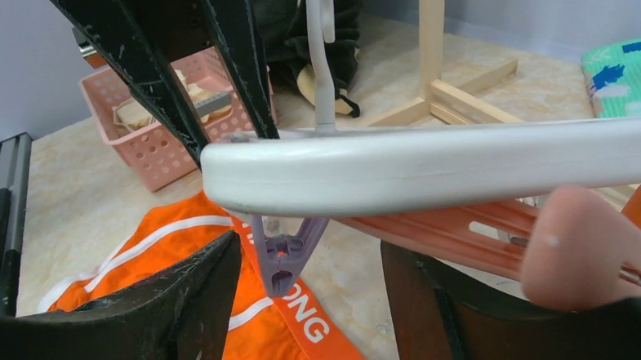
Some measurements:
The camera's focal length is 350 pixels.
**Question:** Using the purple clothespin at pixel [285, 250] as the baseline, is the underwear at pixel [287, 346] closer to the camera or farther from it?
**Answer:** farther

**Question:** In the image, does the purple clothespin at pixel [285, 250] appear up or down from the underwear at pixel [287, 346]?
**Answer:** up

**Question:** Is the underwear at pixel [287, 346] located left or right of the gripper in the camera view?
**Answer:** left

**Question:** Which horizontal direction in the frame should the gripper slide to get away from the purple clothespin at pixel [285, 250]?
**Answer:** right

